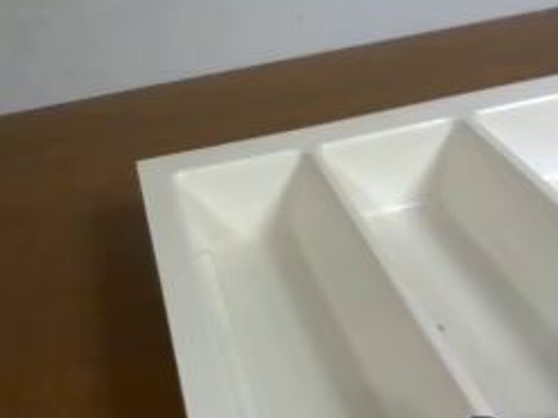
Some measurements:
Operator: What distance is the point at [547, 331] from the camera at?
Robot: 13.9 in.
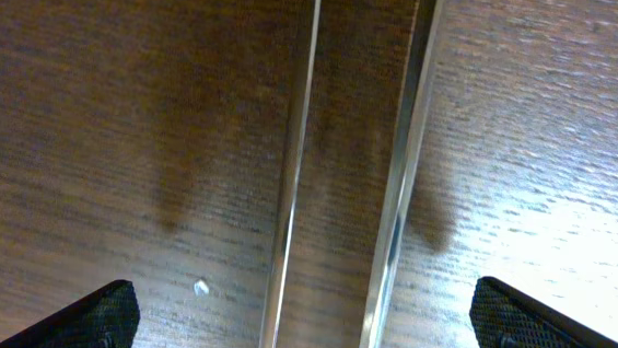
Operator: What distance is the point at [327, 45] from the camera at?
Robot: 3.2 in.
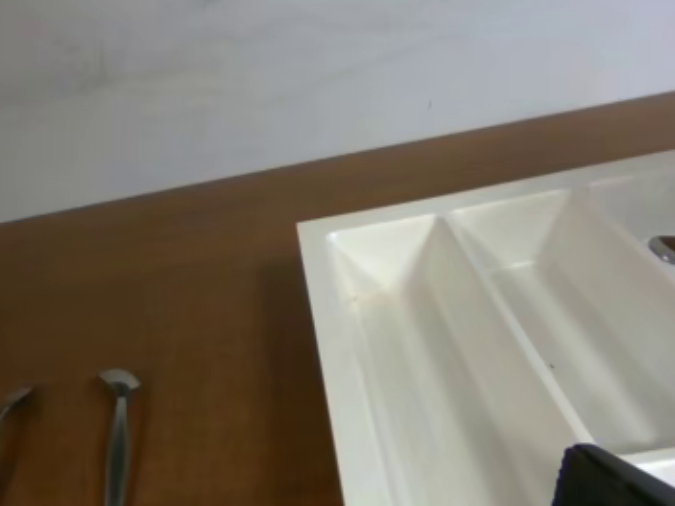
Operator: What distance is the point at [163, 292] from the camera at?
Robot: 18.0 in.
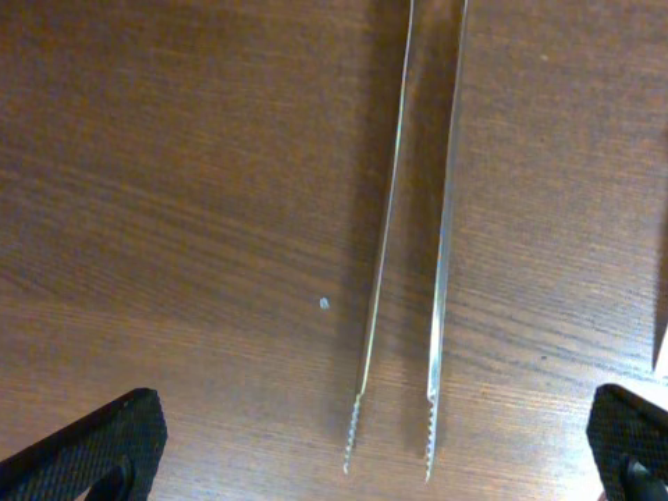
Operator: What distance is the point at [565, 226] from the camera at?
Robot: 7.5 in.
